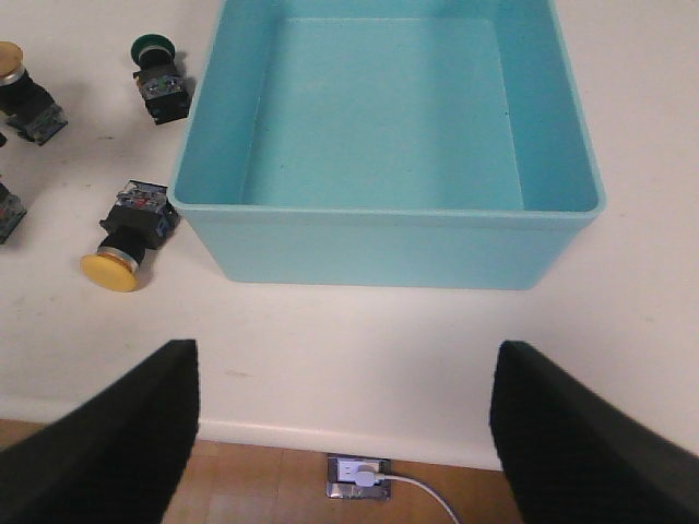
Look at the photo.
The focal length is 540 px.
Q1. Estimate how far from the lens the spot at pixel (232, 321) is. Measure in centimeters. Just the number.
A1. 37.1

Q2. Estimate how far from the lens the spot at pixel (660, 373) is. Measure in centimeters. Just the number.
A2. 34.4

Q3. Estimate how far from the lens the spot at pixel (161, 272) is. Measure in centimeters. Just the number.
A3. 39.2

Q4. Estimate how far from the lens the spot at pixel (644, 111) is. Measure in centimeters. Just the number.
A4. 46.4

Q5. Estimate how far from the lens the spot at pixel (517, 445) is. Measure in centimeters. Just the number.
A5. 10.4

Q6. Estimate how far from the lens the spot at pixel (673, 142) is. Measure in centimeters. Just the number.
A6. 44.6

